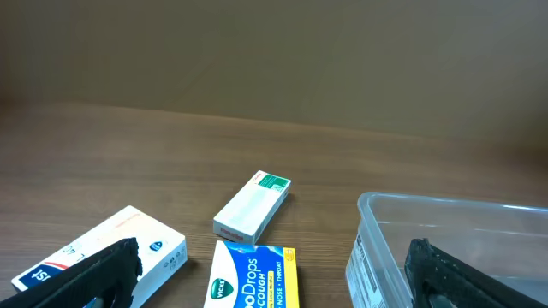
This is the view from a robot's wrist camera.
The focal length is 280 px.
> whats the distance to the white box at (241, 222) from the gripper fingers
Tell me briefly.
approx 21.7 cm
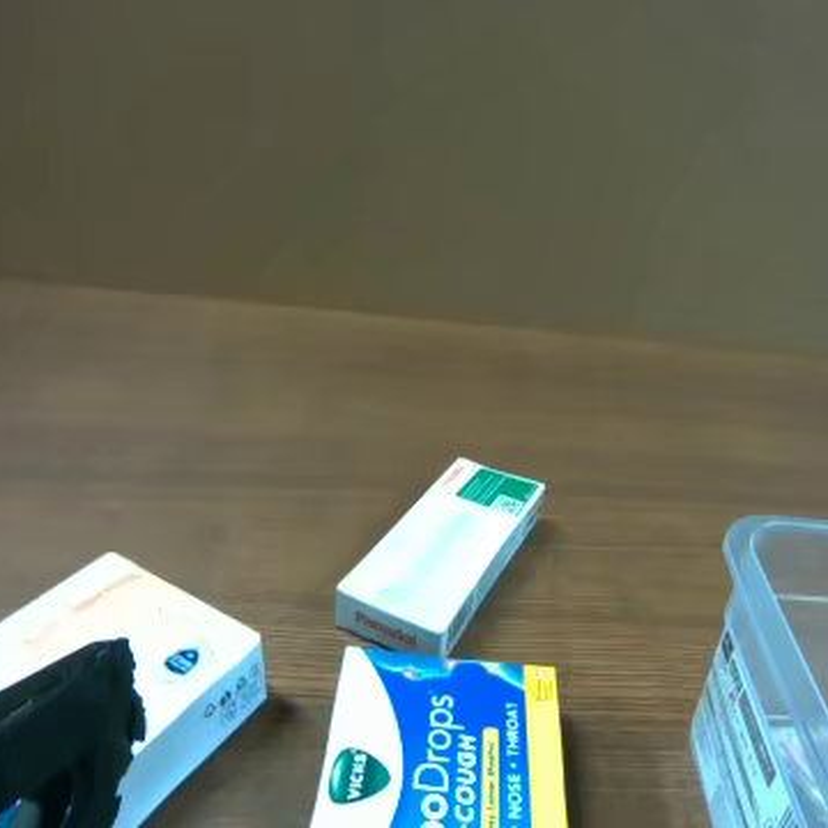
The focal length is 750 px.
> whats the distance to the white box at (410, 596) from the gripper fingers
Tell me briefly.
approx 21.7 cm
